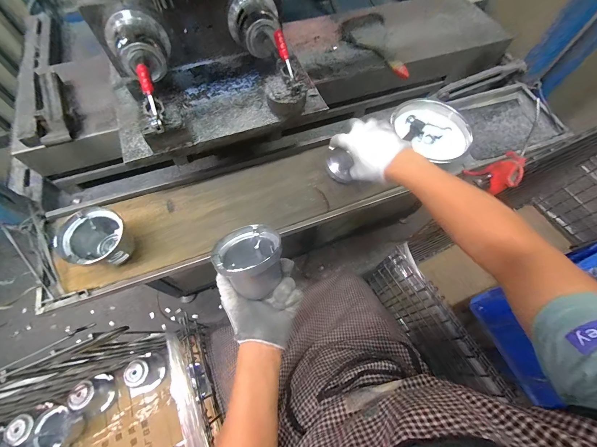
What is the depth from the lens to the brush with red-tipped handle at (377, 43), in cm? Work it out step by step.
Edges: (339, 27), (409, 74)
Physical size parallel to the image plane ≈ 20.0 cm
Size in pixels = √((409 − 339)² + (74 − 27)²) = 84 px
Focal length ≈ 260 px
Distance = focal length × physical size ÷ size in pixels = 260 × 20.0 ÷ 84 = 61.9 cm
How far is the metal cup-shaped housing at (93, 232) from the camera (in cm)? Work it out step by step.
Edges: (52, 242), (134, 242)
Physical size parallel to the image plane ≈ 13.7 cm
Size in pixels = 134 − 52 = 82 px
Distance = focal length × physical size ÷ size in pixels = 260 × 13.7 ÷ 82 = 43.4 cm
